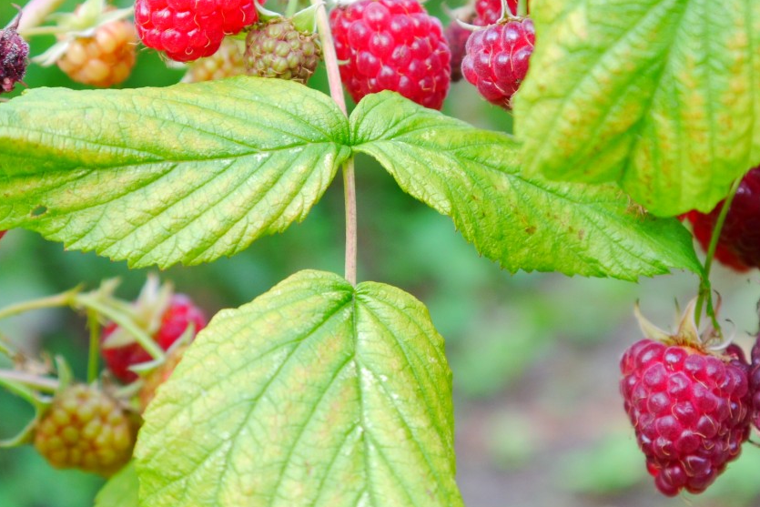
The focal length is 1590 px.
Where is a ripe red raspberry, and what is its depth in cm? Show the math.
Location: (685, 411)
Opposite edges: (665, 343), (705, 489)
Apparent span = sqrt((705 - 665)^2 + (489 - 343)^2) = 151 px
True span ≈ 2.3 cm
Distance from the camera = focal length * true span / apparent span = 1590 * 2.3 / 151 = 24.2 cm
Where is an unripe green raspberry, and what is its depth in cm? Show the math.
Location: (86, 431)
Opposite edges: (35, 422), (135, 439)
Apparent span = sqrt((135 - 35)^2 + (439 - 422)^2) = 101 px
True span ≈ 1.7 cm
Distance from the camera = focal length * true span / apparent span = 1590 * 1.7 / 101 = 26.8 cm
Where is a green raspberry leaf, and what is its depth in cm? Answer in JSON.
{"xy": [686, 22], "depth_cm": 19.5}
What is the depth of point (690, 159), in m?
0.196
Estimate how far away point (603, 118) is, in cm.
19.5
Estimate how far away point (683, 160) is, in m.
0.196
